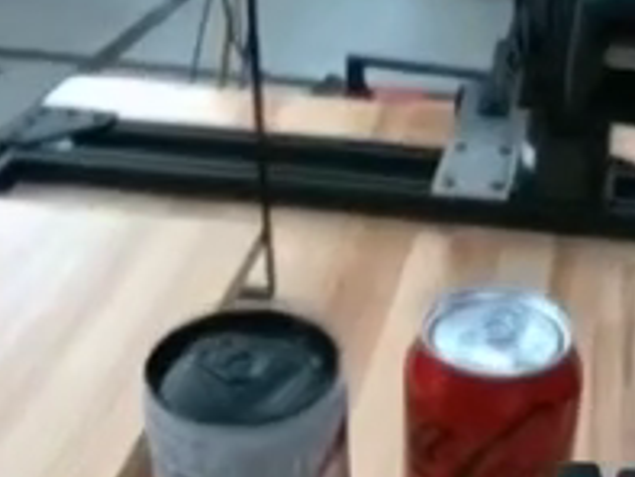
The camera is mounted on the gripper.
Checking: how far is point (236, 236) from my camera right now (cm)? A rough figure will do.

60 cm

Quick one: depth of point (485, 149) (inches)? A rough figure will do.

29 in

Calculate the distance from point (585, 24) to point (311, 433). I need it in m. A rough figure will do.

0.13 m

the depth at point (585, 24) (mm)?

248 mm

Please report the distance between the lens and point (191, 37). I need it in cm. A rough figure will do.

350 cm

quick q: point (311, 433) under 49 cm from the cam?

yep

